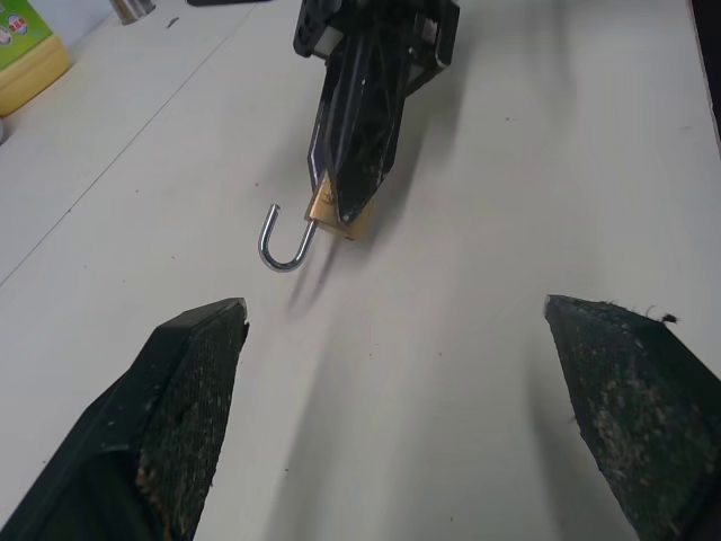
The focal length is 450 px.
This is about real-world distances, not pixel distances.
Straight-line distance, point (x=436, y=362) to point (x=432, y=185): 0.09 m.
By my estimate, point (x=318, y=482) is 0.14 m from the camera.
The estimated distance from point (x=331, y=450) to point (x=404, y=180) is 0.12 m.
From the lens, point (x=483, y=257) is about 0.17 m away.
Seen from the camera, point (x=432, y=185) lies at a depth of 0.20 m.
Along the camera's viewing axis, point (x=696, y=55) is 0.20 m out.
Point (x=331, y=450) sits 0.14 m from the camera.
